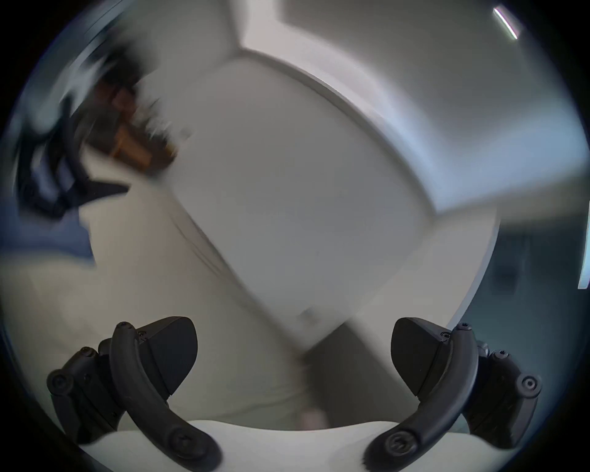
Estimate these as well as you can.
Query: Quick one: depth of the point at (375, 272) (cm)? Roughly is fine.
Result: Approx. 149 cm
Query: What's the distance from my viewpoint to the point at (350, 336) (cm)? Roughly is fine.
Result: Approx. 117 cm
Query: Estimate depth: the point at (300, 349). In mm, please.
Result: Approx. 1347 mm
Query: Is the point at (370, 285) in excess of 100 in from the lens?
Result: No
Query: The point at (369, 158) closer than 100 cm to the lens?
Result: No
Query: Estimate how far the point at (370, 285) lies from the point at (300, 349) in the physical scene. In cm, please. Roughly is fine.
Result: Approx. 87 cm
